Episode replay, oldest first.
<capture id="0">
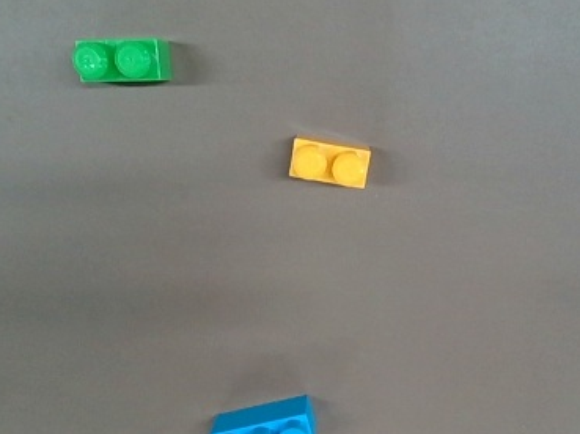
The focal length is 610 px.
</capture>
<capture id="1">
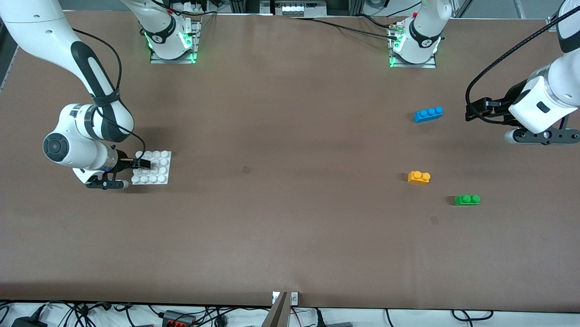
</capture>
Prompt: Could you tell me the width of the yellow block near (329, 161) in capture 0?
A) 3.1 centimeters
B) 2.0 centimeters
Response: A

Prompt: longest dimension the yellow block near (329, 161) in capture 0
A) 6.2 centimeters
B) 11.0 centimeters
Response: A

